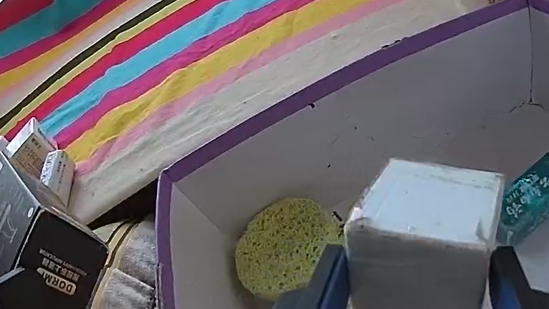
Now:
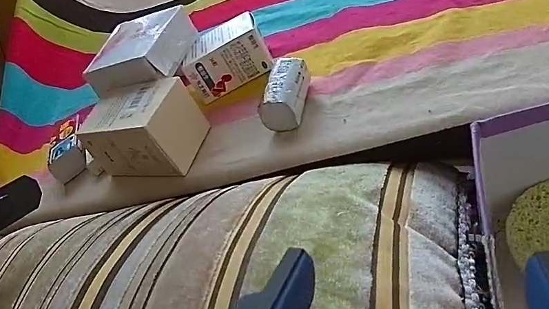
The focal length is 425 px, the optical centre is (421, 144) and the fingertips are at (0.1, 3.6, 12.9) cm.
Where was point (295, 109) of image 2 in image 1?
[60, 194]
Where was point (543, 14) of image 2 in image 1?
[245, 51]
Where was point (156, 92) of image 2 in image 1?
out of view
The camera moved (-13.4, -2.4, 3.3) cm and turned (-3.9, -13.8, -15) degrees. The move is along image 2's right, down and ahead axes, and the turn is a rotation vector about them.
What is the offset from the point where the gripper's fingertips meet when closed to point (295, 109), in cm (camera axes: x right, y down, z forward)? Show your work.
Same point in image 1: (60, 194)
Lens distortion: too large to triangulate
Depth ≈ 26.7 cm
Right of the camera ≈ -8.1 cm
Down from the camera ≈ -2.2 cm
From the fingertips = (right, down, depth) - fingertips = (-8.1, -2.2, 26.7) - (0.1, 3.6, 12.9) = (-8.2, -5.8, 13.8) cm
Between the fingers? no
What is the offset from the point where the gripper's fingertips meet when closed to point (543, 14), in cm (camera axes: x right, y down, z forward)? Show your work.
Same point in image 1: (245, 51)
Lens distortion: too large to triangulate
Depth ≈ 31.2 cm
Right of the camera ≈ 9.6 cm
Down from the camera ≈ -10.2 cm
From the fingertips = (right, down, depth) - fingertips = (9.6, -10.2, 31.2) - (0.1, 3.6, 12.9) = (9.5, -13.8, 18.3) cm
Between the fingers? no
